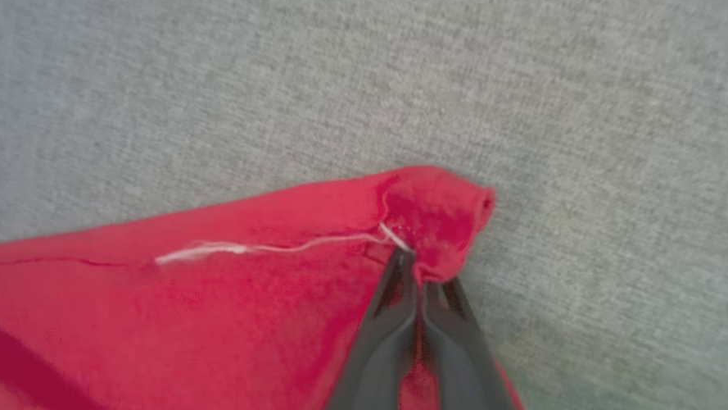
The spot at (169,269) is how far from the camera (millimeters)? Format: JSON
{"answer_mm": 115}
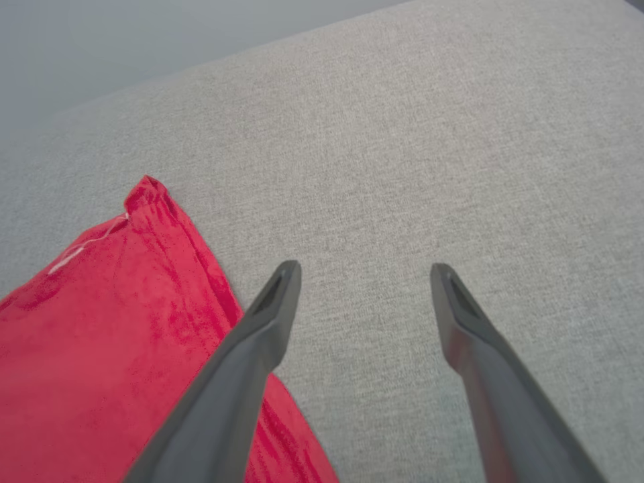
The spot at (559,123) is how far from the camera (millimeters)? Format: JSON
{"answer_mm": 192}
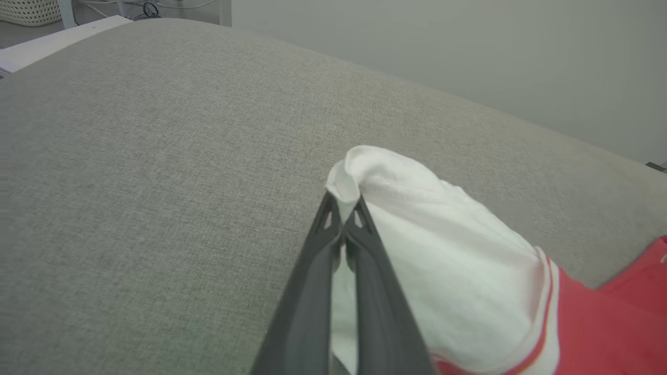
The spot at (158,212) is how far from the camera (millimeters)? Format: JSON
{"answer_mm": 150}
